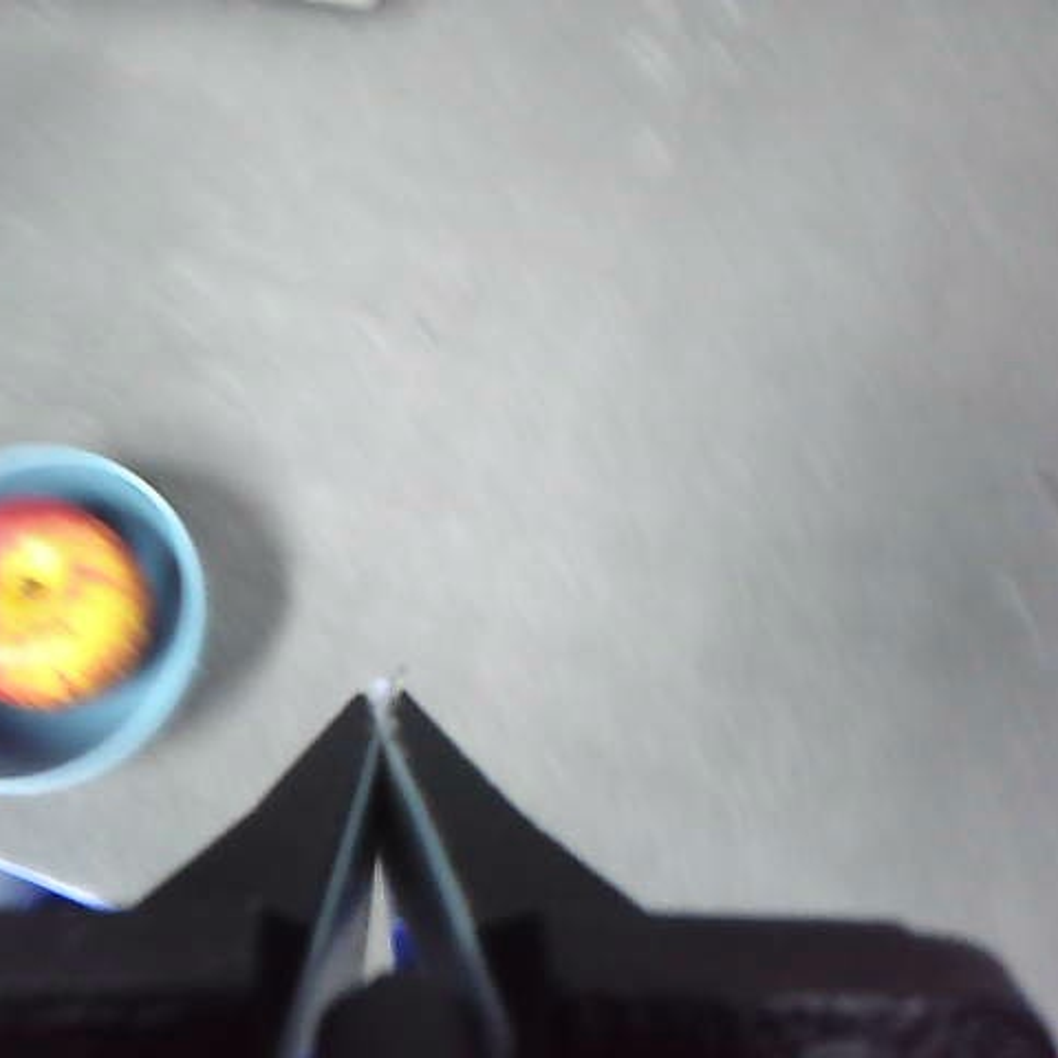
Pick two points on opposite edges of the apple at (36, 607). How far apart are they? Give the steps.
Actual size: about 7.4 cm
Edge pixels: (36, 499), (36, 708)
Size in pixels = 708 - 499 = 209 px
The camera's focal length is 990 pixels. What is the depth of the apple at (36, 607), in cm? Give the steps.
Distance from the camera = focal length * actual size / size in pixels = 990 * 7.4 / 209 = 35.1 cm
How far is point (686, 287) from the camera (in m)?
0.424
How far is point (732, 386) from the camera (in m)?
0.408
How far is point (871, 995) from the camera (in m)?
0.053
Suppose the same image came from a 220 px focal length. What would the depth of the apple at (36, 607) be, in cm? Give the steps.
Distance from the camera = focal length * actual size / size in pixels = 220 * 7.4 / 209 = 7.8 cm
